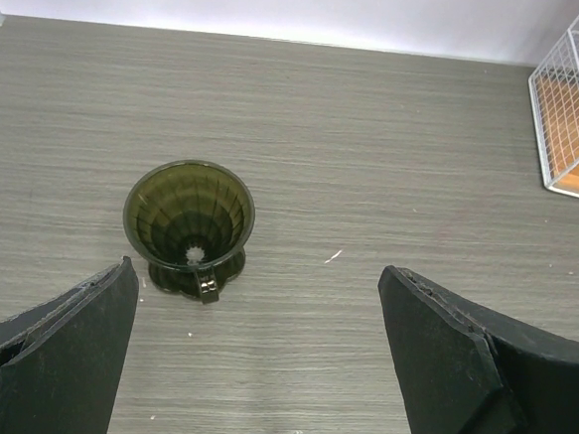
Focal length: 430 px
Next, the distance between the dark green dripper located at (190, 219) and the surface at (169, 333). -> In the real scene, the dark green dripper located at (190, 219) and the surface at (169, 333) are separated by 105 mm, point to point.
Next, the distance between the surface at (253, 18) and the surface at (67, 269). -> In the real scene, the surface at (253, 18) and the surface at (67, 269) are separated by 408 mm, point to point.
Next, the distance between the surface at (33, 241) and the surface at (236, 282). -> In the real scene, the surface at (33, 241) and the surface at (236, 282) are separated by 201 mm, point to point.
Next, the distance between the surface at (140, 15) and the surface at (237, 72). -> In the real scene, the surface at (140, 15) and the surface at (237, 72) are separated by 163 mm, point to point.
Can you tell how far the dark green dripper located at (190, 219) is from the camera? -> From where the picture was taken, the dark green dripper located at (190, 219) is about 403 mm away.
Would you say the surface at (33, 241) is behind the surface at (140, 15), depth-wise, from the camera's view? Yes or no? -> No
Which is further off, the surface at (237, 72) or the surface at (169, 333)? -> From the camera's viewpoint, the farther of the surface at (237, 72) and the surface at (169, 333) is the surface at (237, 72).
